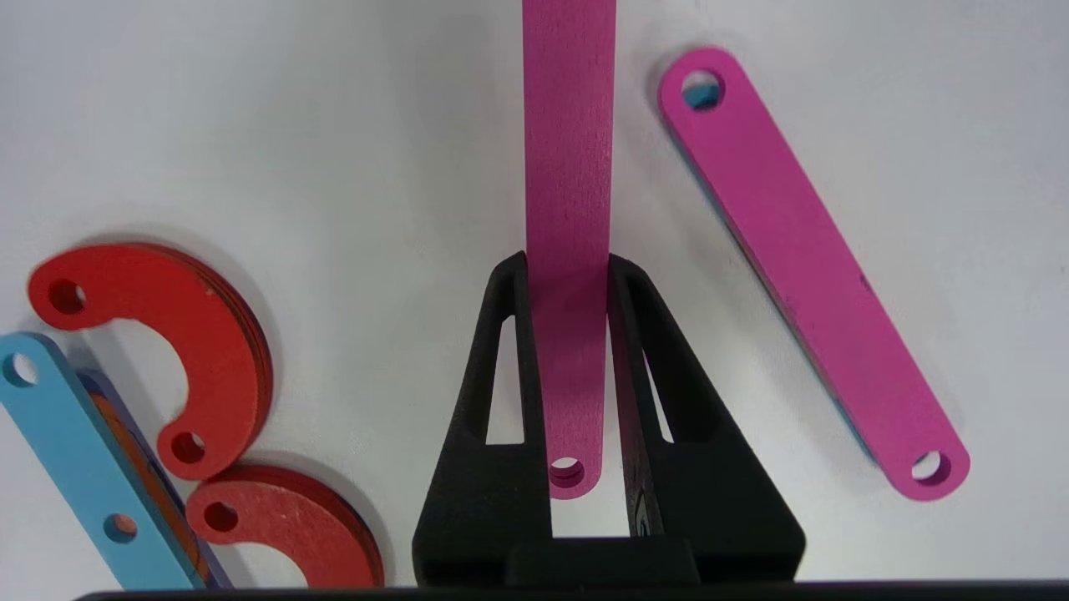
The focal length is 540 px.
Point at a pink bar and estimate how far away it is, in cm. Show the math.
Location: (568, 150)
Edges: (525, 249), (609, 249)
Size in the image = 609 - 525 = 84 px
Physical size ≈ 1.8 cm
Depth = focal length · physical size / size in the image = 540 · 1.8 / 84 = 11.6 cm
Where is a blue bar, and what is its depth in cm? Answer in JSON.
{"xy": [74, 459], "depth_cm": 14.6}
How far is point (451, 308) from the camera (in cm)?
14.6
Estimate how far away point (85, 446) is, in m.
0.145
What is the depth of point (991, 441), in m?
0.146
